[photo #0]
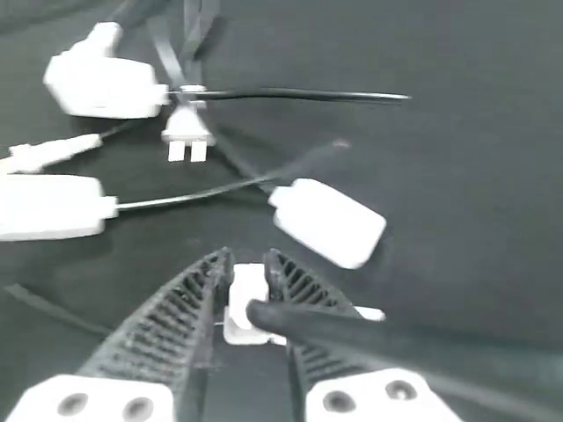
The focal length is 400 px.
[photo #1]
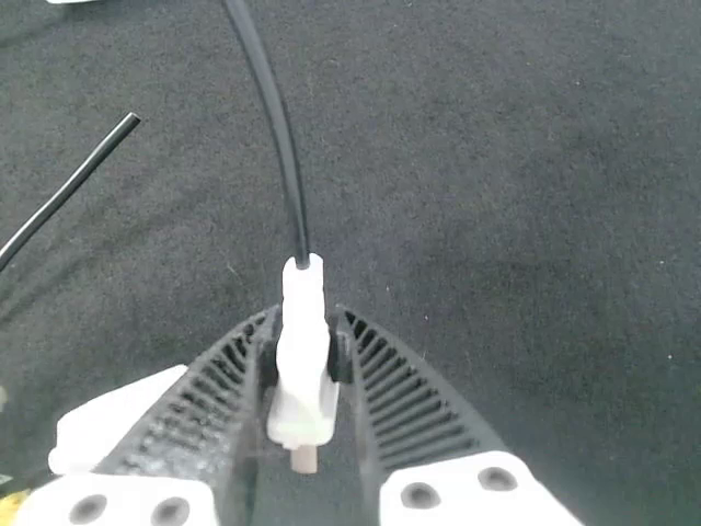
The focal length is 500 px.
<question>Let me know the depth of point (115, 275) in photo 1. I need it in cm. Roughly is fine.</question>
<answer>Roughly 20 centimetres.</answer>
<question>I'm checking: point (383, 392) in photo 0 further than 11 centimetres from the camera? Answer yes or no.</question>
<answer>No</answer>
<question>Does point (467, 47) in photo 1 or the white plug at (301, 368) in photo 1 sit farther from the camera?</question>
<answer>That's point (467, 47) in photo 1.</answer>
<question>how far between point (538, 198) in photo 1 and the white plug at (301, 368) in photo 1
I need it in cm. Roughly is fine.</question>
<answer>14 centimetres</answer>
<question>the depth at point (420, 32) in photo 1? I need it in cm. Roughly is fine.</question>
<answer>Depth: 23 centimetres.</answer>
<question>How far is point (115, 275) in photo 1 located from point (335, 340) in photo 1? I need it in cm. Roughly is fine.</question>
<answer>That's roughly 12 centimetres.</answer>
